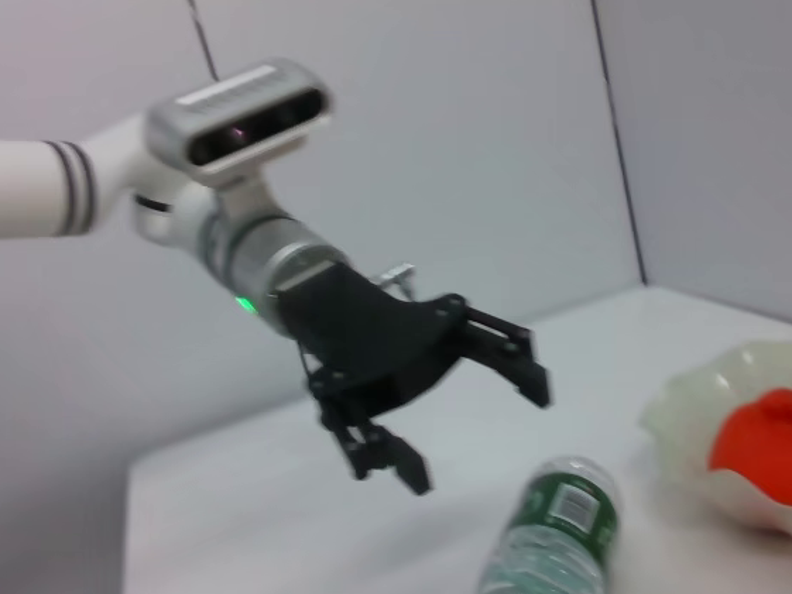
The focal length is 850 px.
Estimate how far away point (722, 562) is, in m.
0.476
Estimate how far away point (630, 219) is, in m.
0.982
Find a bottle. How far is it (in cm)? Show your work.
Pixel: (541, 589)
Edges: (498, 542), (607, 560)
Apparent size = √((607 − 498)² + (560 − 542)²) = 110 px
Actual size ≈ 5.6 cm
Depth = focal length × actual size / apparent size = 850 × 5.6 / 110 = 43.3 cm
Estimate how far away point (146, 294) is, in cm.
84.6
